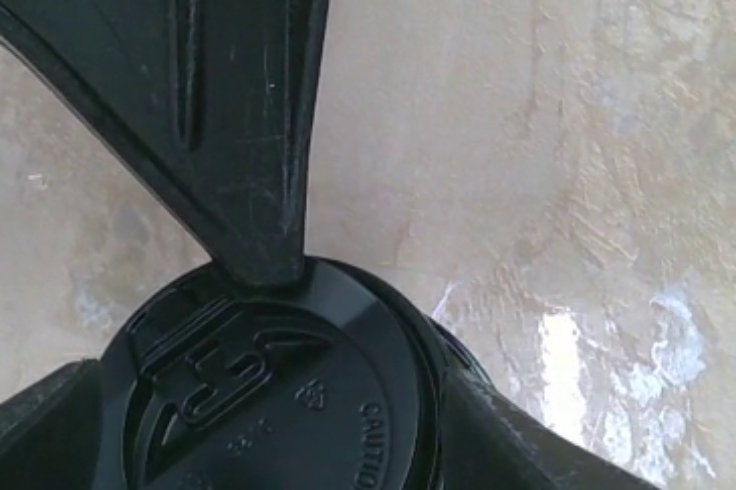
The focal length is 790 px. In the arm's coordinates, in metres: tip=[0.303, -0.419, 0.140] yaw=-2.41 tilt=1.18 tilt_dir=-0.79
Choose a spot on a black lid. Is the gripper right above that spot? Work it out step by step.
Black lid: at (269, 464)
Going straight down, the gripper lands at: (279, 402)
Offset right in the image ≈ -0.002 m
Offset up in the image ≈ -0.013 m
Image right, in the arm's axes = (cos(yaw), sin(yaw)) = (cos(-2.41), sin(-2.41)) = (-0.744, -0.668)
Image up, in the arm's axes = (-sin(yaw), cos(yaw)) = (0.668, -0.744)
Move = offset right * image right + offset up * image up = -0.002 * (-0.744, -0.668) + (-0.013) * (0.668, -0.744) = (-0.007, 0.011) m
Goal = tip + move = (0.303, -0.419) + (-0.007, 0.011) = (0.296, -0.408) m
Length of the move = sqrt((-0.007)^2 + 0.011^2) = 0.013 m
Lined up (within 0.02 m)? 0.013 < 0.02, so yes
